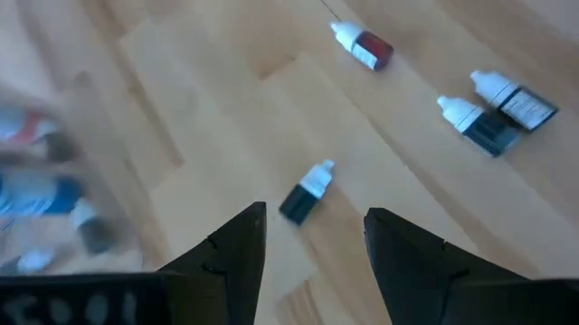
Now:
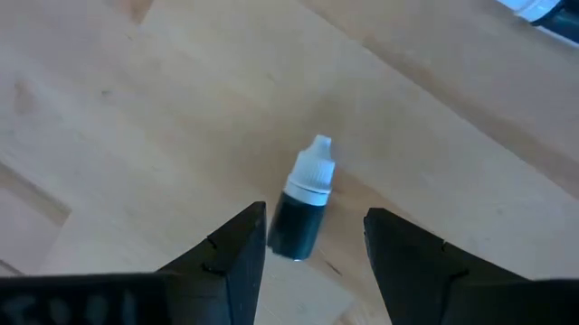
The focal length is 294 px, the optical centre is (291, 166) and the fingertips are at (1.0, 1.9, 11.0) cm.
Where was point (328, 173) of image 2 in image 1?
[327, 180]
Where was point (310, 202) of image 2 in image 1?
[311, 192]
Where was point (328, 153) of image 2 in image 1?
[330, 169]
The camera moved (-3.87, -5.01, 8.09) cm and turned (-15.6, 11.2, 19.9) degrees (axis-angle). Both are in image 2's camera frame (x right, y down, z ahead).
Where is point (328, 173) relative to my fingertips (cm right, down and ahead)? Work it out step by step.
Same point in image 1: (327, 180)
Lens distortion: small
Without the rotation = (327, 180) rotated by (15.6, -11.2, -19.9) degrees = (259, 97)
Disparity in y = 97 − 173 = -76 px
Pixels from centre = 97 − 166 = -69 px
Depth = (focal length × move down − pixels from centre × move ahead) ÷ disparity = (294 × (-5.01) − (-69) × 8.09) ÷ (-76) = (-1472.94 − (-558.21)) ÷ (-76) = -914.73 ÷ (-76) = 12.0 cm
Right of the camera = (x − centre x) × depth ÷ focal length = (328 − 291) × 12.0 ÷ 294 = 1.5 cm
Down from the camera = (y − centre y) × depth ÷ focal length = (173 − 166) × 12.0 ÷ 294 = 0.3 cm
From the fingertips = (right, down, depth) − fingertips = (1.5, 0.3, 12.0) − (1.0, 1.9, 11.0) = (0.5, -1.6, 1.0) cm
If I closed now, would that point be between the fingertips? no
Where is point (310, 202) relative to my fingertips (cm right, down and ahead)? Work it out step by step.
Same point in image 1: (311, 192)
Lens distortion: small
Without the rotation = (311, 192) rotated by (15.6, -11.2, -19.9) degrees = (248, 114)
Disparity in y = 114 − 202 = -88 px
Pixels from centre = 114 − 166 = -52 px
Depth = (focal length × move down − pixels from centre × move ahead) ÷ disparity = (294 × (-5.01) − (-52) × 8.09) ÷ (-88) = (-1472.94 − (-420.68)) ÷ (-88) = -1052.26 ÷ (-88) = 12.0 cm
Right of the camera = (x − centre x) × depth ÷ focal length = (310 − 291) × 12.0 ÷ 294 = 0.8 cm
Down from the camera = (y − centre y) × depth ÷ focal length = (202 − 166) × 12.0 ÷ 294 = 1.5 cm
From the fingertips = (right, down, depth) − fingertips = (0.8, 1.5, 12.0) − (1.0, 1.9, 11.0) = (-0.2, -0.4, 1.0) cm
If I closed now, would that point be between the fingertips? maybe
